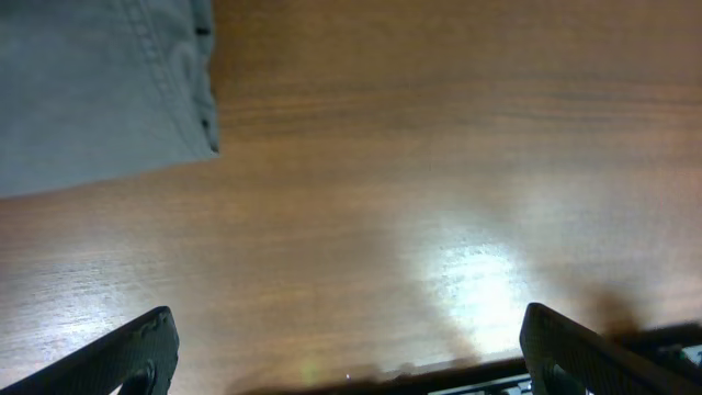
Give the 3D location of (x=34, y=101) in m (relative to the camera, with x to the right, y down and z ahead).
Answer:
(-0.174, -0.053, 0.193)

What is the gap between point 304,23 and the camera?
293 millimetres

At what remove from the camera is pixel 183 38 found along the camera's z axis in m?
0.204

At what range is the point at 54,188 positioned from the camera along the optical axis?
23.0 cm

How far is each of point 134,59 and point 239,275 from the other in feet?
0.724

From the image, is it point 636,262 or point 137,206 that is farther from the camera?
point 636,262

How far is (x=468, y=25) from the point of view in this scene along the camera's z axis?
0.322m

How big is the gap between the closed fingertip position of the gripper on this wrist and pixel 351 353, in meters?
0.348

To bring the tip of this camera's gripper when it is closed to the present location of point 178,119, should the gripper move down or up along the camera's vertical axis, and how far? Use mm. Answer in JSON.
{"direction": "up", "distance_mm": 81}

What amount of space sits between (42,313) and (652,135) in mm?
657

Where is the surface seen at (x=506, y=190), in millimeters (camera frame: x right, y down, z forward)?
(166, -9, 385)

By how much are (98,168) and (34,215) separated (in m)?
0.132

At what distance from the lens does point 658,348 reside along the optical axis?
0.507 meters

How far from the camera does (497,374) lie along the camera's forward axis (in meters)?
0.462

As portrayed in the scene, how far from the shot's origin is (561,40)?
13.56 inches

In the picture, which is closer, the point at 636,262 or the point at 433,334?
the point at 433,334

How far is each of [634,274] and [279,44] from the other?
524 millimetres

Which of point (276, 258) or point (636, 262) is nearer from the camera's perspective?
point (276, 258)

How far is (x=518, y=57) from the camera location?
1.119 feet

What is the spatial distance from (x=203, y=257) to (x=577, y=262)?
17.17 inches

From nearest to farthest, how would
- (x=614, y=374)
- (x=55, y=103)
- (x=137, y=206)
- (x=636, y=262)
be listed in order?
(x=614, y=374) < (x=55, y=103) < (x=137, y=206) < (x=636, y=262)

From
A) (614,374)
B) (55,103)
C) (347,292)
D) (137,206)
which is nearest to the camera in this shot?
(614,374)

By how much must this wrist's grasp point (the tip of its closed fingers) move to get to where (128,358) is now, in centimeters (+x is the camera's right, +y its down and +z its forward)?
(-4.7, 0.0, -2.0)

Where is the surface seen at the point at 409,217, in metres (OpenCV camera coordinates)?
(0.059, 0.020, 0.371)

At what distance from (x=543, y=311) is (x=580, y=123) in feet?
1.211

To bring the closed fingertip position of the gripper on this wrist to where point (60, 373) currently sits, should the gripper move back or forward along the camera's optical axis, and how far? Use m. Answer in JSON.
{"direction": "back", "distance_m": 0.034}

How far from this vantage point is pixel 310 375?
1.343 feet
